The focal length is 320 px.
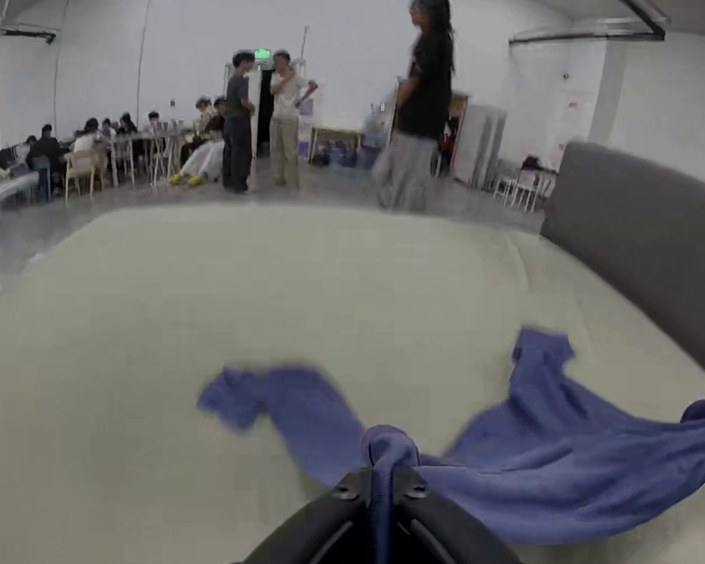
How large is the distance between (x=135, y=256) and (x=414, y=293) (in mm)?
724

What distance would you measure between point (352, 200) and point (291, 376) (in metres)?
3.539

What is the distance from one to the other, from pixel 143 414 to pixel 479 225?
1333 millimetres

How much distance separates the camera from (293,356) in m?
0.458

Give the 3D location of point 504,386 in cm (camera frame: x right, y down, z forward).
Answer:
(23.5, 15.8, 43.4)

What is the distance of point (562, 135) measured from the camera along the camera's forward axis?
618.2 cm

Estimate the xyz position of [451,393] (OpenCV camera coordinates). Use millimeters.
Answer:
(140, 156, 415)

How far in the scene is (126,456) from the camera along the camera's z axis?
0.269 meters

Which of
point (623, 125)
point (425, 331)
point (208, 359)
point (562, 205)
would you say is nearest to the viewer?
point (208, 359)

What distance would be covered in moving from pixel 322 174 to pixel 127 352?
5.174m

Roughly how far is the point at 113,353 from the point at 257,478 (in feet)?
1.083

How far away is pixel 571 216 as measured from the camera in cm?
113.6

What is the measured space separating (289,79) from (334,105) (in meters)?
2.982

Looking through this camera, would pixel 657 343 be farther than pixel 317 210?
No

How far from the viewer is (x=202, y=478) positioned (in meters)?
0.267

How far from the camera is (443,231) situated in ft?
3.676

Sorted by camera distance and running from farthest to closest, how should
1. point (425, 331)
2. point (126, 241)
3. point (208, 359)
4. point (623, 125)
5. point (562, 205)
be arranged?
point (623, 125) → point (562, 205) → point (126, 241) → point (425, 331) → point (208, 359)

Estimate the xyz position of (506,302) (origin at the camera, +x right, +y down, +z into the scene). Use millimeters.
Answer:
(357, 41, 683)

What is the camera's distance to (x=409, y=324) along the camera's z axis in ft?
1.848

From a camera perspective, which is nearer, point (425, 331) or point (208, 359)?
point (208, 359)

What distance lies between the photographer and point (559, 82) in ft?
19.457

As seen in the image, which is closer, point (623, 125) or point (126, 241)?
point (126, 241)

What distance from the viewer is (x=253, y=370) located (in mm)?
422
